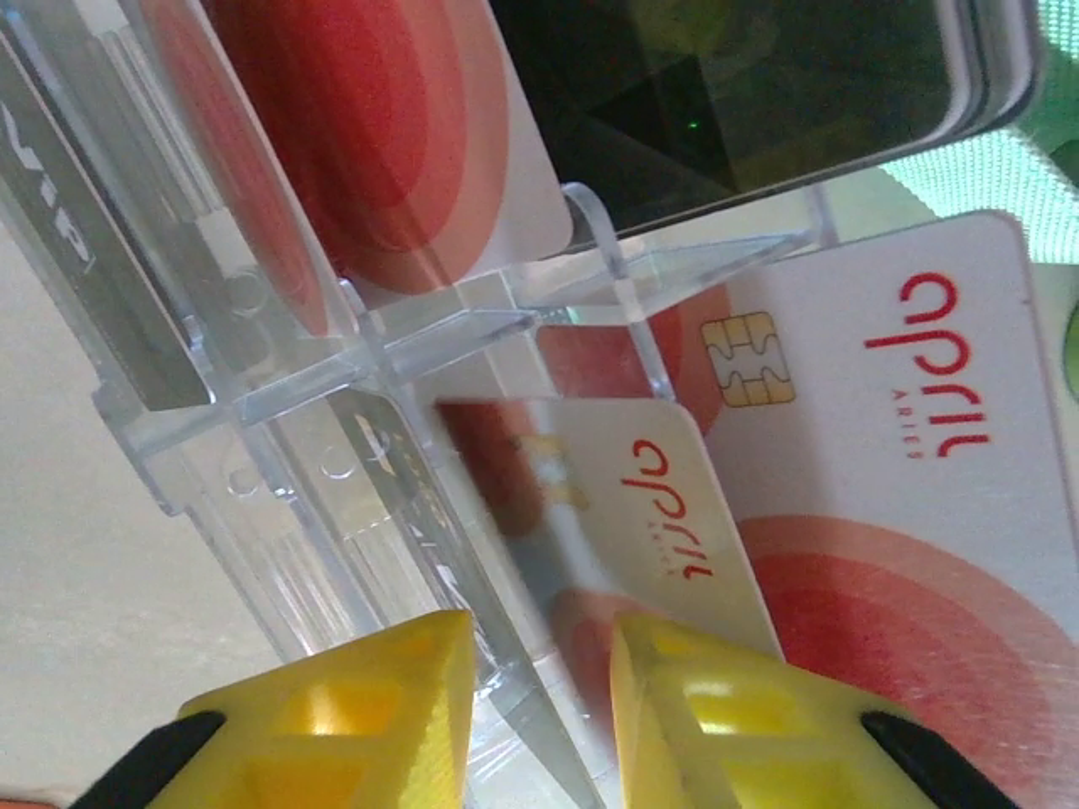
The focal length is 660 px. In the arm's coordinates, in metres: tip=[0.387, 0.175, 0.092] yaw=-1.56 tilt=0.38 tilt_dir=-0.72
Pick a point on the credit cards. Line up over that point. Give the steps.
Credit cards: at (877, 508)
Spot straight below the gripper: (535, 619)
Error right in the picture ≈ 0.032 m
Error up in the picture ≈ 0.026 m
Picture right, in the arm's axes = (cos(yaw), sin(yaw)) = (cos(-1.56), sin(-1.56)) = (0.011, -1.000)
Picture up, in the arm's axes = (-sin(yaw), cos(yaw)) = (1.000, 0.011)
Move = error right × picture right + error up × picture up = 0.032 × (0.011, -1.000) + 0.026 × (1.000, 0.011) = (0.026, -0.032) m
New position = tip + move = (0.387, 0.175) + (0.026, -0.032) = (0.413, 0.143) m
Length of the move = √(0.026² + (-0.032)²) = 0.041 m
Lined up before the move (within 0.02 m)? 0.041 ≥ 0.02, so no
